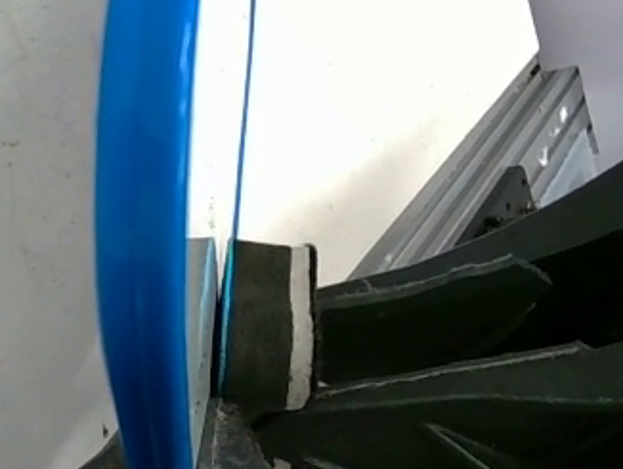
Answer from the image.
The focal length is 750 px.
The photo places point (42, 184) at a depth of 27.6 cm.
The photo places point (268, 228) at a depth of 38.2 cm.
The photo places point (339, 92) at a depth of 44.9 cm.
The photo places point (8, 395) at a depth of 25.2 cm.
